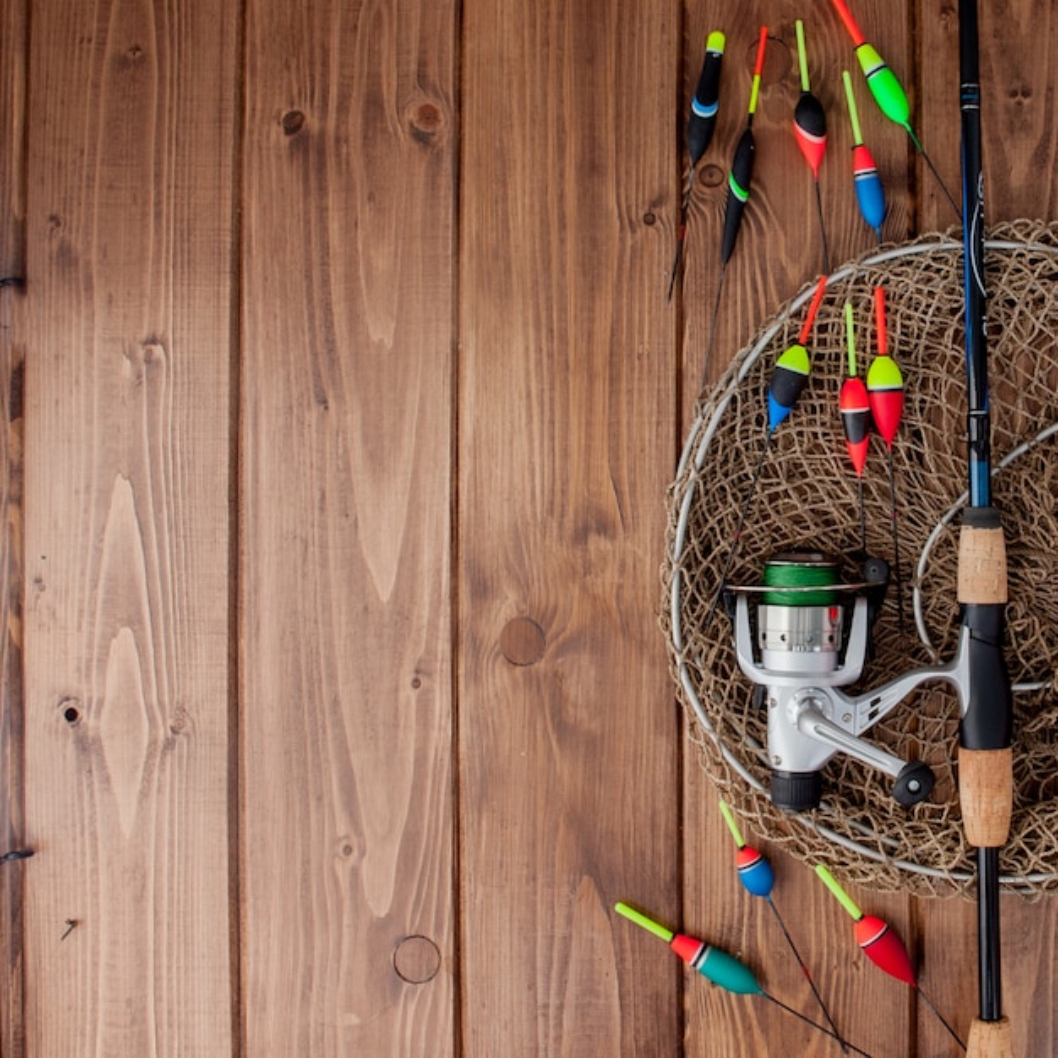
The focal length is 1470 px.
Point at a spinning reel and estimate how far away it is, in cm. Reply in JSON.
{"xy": [818, 665], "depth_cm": 72.6}
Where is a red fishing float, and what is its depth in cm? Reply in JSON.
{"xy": [888, 418], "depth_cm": 74.3}
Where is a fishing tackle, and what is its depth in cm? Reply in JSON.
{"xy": [776, 414], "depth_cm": 75.4}
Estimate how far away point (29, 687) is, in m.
0.819
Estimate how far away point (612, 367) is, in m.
0.797
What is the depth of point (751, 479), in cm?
76.5
